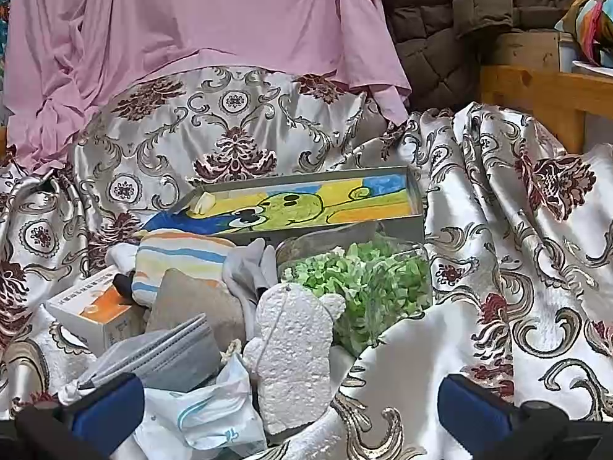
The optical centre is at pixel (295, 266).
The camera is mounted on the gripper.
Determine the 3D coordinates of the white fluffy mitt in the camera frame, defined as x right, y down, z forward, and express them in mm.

-3, 53, 288

